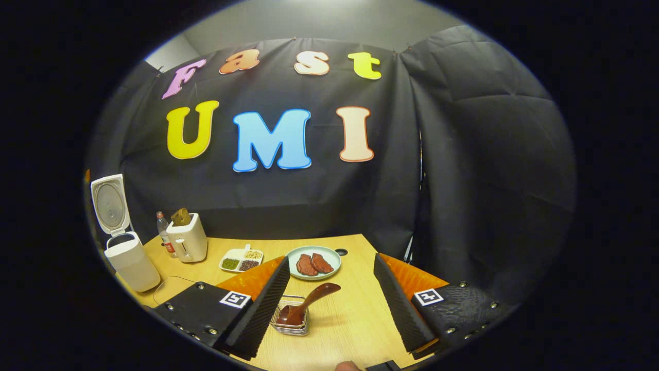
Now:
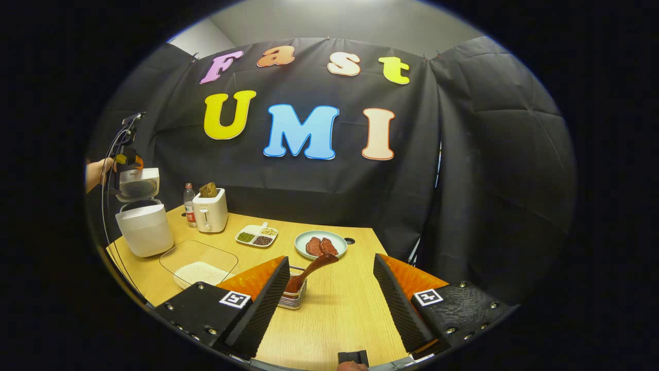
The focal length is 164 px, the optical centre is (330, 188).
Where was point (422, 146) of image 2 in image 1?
[401, 142]
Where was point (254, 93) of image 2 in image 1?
[217, 103]
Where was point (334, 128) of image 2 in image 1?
[307, 133]
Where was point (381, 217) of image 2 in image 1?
[369, 221]
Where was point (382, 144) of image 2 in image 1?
[360, 144]
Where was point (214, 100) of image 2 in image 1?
[175, 116]
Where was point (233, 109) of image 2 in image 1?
[196, 123]
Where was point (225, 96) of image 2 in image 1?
[187, 109]
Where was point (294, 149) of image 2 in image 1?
[266, 160]
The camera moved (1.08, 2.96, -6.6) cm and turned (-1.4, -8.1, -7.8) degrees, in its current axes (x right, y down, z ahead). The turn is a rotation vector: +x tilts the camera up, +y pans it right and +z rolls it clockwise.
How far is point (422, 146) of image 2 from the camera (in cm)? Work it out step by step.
Same point in image 1: (401, 142)
Lens distortion: too large to triangulate
Estimated depth ≈ 76.5 cm
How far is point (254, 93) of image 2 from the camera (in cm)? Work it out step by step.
Same point in image 1: (217, 103)
Lens distortion: too large to triangulate
Estimated depth ≈ 69.6 cm
